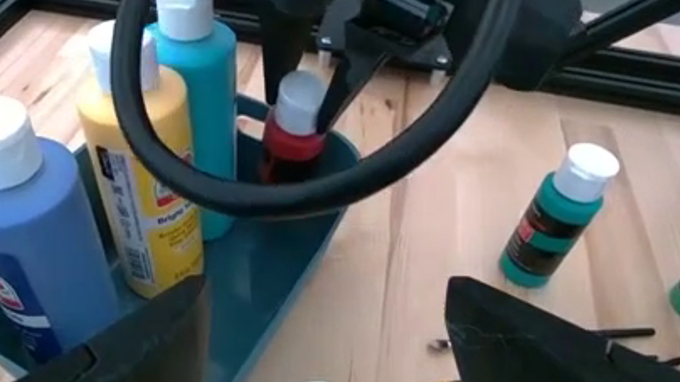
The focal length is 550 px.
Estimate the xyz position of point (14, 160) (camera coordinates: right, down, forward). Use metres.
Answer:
(-0.111, -0.010, 0.175)

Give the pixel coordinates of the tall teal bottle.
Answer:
(197, 88)

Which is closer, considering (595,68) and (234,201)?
(234,201)

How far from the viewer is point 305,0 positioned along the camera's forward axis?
0.571 feet

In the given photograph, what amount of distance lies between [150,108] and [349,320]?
0.177m

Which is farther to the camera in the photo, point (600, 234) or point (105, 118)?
point (600, 234)

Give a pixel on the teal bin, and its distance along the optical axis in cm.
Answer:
(243,298), 33.0 cm

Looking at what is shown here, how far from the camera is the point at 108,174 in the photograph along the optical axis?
243 millimetres

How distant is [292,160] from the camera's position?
0.295 m

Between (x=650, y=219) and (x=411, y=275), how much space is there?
20.1 centimetres

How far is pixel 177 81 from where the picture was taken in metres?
0.240

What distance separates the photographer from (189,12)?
9.97 inches

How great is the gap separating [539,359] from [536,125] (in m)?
0.453

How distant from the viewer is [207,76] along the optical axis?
26.7 centimetres

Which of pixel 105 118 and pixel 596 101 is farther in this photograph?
pixel 596 101

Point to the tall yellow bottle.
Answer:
(111,147)

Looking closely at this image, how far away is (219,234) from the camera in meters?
0.358

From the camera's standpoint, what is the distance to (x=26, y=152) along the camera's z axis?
17.7 cm

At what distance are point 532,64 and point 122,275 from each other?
258mm

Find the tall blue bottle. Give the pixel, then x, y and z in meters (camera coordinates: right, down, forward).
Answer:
[27, 231], at (-0.112, 0.014, 0.184)

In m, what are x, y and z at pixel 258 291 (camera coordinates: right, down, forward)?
(-0.052, 0.063, 0.336)
